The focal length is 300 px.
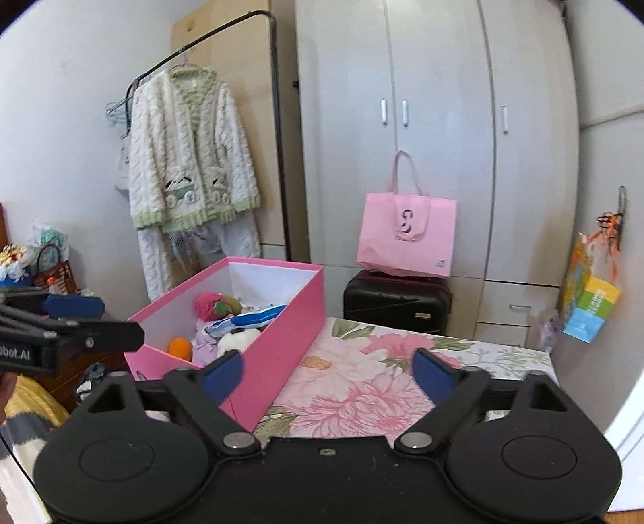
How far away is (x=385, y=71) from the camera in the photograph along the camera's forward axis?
2.720 ft

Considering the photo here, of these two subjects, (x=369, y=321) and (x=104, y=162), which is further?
(x=104, y=162)

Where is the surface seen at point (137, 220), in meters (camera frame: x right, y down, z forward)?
(-0.641, -0.219, 0.854)

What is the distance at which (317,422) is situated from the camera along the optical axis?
33.7 centimetres

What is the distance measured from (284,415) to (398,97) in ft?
3.25

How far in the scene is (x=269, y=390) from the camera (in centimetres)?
35.6

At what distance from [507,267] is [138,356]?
3.664 feet

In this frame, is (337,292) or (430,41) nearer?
(430,41)

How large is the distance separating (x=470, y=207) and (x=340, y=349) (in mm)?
755

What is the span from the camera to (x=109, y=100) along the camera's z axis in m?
1.00

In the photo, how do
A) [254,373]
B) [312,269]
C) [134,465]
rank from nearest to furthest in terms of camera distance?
[134,465] → [254,373] → [312,269]

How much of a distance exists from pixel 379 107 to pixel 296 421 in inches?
38.51

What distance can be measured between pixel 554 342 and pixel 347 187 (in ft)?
3.20

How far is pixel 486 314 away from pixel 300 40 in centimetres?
128.3

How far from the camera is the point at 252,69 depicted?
3.445 ft

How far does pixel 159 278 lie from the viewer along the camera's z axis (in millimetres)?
1012

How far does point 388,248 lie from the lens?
3.136 ft

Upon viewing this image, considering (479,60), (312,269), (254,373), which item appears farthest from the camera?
(479,60)

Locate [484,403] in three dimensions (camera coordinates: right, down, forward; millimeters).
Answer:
(45, 34, 73)

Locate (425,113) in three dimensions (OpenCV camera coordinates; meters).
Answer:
(0.331, -0.574, 0.851)

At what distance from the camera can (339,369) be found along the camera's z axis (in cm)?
42.7

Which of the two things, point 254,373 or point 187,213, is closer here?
point 254,373

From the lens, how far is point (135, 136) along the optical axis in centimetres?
78.4
